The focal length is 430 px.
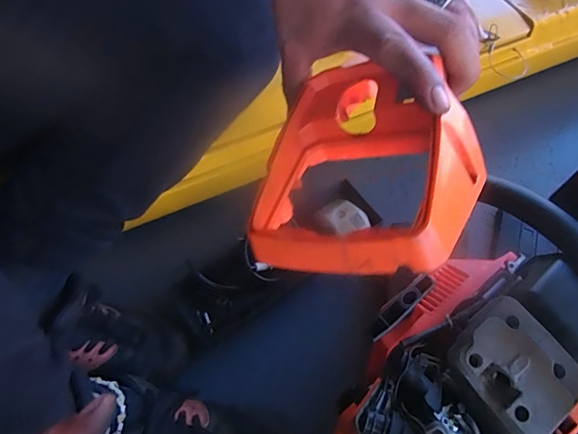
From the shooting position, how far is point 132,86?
414mm

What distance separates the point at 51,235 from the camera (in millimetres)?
419

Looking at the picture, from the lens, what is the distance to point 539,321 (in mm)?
336

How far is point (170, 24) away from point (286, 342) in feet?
1.273

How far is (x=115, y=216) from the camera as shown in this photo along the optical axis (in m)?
0.433

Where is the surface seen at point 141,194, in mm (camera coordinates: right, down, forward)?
(-140, -24, 437)

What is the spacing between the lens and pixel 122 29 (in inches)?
15.81

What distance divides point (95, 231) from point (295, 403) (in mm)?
280

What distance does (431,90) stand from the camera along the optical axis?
19.9 centimetres

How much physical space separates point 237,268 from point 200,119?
26.2 centimetres

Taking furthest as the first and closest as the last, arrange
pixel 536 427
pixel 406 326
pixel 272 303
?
pixel 272 303 → pixel 406 326 → pixel 536 427

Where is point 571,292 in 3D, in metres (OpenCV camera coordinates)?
(0.252, 0.067, 0.357)

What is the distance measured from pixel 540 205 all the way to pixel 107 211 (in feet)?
1.244

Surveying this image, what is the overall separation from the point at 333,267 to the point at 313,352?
35.8 centimetres

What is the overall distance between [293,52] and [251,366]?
1.294ft

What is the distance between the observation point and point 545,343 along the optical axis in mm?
325

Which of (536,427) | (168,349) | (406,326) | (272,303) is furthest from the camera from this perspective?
(272,303)

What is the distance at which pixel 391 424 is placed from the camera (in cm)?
32.3

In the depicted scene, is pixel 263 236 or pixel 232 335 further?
pixel 232 335

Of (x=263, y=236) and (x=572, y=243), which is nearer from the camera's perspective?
(x=263, y=236)

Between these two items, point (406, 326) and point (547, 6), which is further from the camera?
point (547, 6)

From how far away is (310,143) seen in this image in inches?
11.01

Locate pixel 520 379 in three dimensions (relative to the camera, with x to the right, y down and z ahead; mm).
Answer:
(175, 122, 314)
